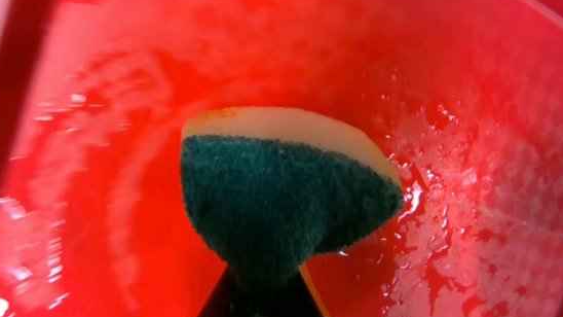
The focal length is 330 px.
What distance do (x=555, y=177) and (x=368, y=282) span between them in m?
0.165

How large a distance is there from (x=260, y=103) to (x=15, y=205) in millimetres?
117

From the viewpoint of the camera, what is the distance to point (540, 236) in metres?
0.255

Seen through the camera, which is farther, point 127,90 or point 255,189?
point 127,90

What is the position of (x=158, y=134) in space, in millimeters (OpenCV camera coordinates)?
(-57, -11, 151)

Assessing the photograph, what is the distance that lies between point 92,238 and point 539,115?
0.286 metres

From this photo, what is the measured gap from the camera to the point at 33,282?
141 millimetres

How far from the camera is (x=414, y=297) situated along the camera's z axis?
0.724 feet

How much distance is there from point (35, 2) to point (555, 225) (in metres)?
0.350

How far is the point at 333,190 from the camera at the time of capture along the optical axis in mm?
76

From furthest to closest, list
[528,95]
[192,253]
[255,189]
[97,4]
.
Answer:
[528,95] > [192,253] > [97,4] > [255,189]

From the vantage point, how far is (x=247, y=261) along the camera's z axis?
0.241 feet

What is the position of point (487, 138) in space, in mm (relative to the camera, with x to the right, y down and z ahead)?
(134, -13, 223)

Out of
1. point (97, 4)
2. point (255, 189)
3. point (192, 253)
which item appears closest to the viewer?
point (255, 189)

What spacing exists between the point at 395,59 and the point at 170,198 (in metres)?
0.143

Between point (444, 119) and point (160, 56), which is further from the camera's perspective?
point (444, 119)

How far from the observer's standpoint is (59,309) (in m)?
0.147

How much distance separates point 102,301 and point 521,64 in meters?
0.283

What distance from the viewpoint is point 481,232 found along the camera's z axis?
0.764 feet

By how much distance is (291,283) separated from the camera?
0.075 m

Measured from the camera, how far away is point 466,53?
0.208 meters

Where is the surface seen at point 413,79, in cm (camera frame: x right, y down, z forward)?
(7.6, -4.6, 19.7)
